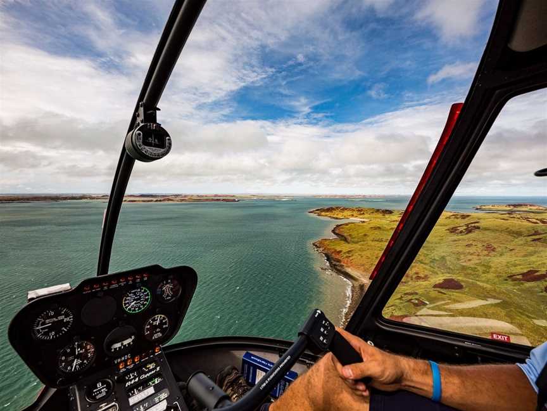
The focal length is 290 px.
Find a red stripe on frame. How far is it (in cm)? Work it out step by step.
Pixel: (423, 181)
Opposite edges: (372, 279), (461, 103)
Apparent span = sqrt((461 - 372)**2 + (279 - 103)**2) = 197 px
Actual span ~ 44.0 cm
Distance from the camera = focal length * actual span / apparent span = 290 * 44.0 / 197 = 64.8 cm
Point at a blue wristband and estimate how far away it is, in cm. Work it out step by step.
Pixel: (436, 382)
Opposite edges: (433, 361), (437, 401)
Apparent span = sqrt((437 - 433)**2 + (401 - 361)**2) = 40 px
Actual span ~ 6.7 cm
Distance from the camera = focal length * actual span / apparent span = 290 * 6.7 / 40 = 48.6 cm
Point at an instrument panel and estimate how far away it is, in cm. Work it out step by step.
Pixel: (102, 322)
Opposite edges: (18, 352), (195, 285)
Apparent span = sqrt((195 - 18)**2 + (352 - 285)**2) = 189 px
Actual span ~ 49.2 cm
Distance from the camera = focal length * actual span / apparent span = 290 * 49.2 / 189 = 75.5 cm
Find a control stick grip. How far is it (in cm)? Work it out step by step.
Pixel: (345, 353)
Opposite edges: (332, 337), (370, 383)
Apparent span = sqrt((370 - 332)**2 + (383 - 337)**2) = 60 px
Actual span ~ 9.0 cm
Distance from the camera = focal length * actual span / apparent span = 290 * 9.0 / 60 = 43.5 cm
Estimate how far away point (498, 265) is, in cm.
67.8
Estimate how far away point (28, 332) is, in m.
0.660
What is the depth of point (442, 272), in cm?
78.2
